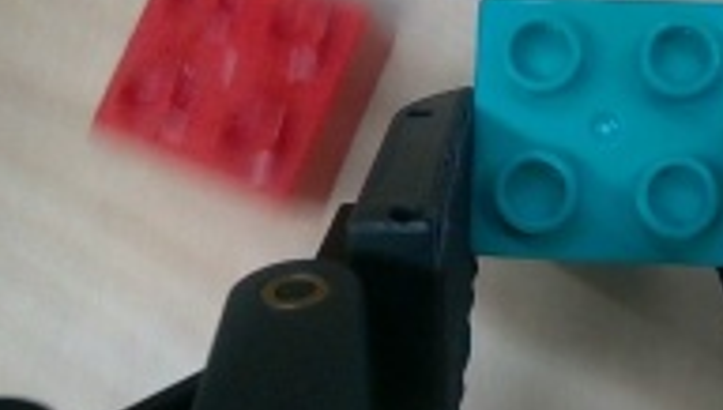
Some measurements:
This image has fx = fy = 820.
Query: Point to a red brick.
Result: (239, 84)
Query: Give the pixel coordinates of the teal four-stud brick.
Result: (608, 129)
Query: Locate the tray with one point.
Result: not in view
